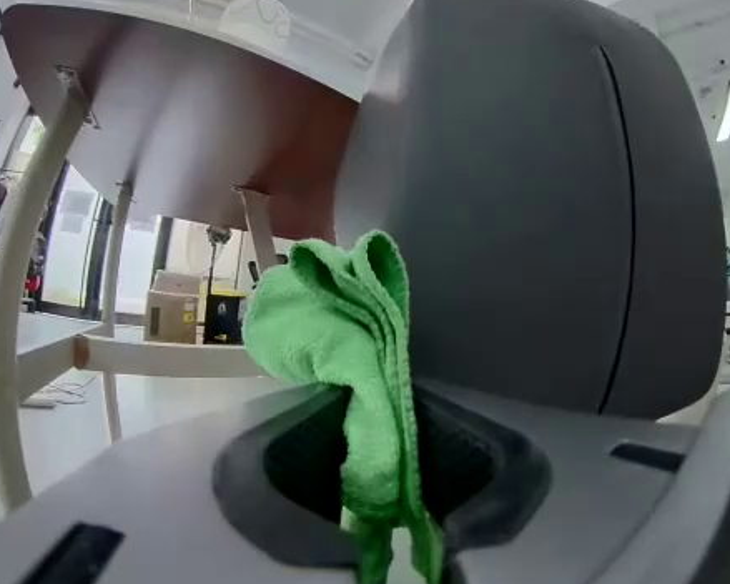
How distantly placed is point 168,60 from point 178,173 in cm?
24.9

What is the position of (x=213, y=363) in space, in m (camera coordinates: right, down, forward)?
(-0.241, 0.120, 0.369)

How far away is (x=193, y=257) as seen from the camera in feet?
8.794

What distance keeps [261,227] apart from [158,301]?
2.253 meters

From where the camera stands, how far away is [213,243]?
6.417ft

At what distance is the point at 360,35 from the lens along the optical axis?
121.76 inches

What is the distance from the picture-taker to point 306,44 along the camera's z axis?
304.1cm

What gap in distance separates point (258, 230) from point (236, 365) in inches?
9.22

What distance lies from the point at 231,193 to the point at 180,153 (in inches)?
5.71

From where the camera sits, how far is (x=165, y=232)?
100.02 inches

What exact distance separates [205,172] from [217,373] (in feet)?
1.073

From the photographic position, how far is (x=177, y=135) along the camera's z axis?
235mm

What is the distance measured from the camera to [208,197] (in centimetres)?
43.7

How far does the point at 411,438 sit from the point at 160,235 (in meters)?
3.554

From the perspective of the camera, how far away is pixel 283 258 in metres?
2.702

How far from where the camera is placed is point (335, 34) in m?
2.908

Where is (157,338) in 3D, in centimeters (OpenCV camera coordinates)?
(-183.5, 46.6, 188.0)

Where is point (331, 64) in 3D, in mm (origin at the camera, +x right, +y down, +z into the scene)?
(-623, -4102, 3442)
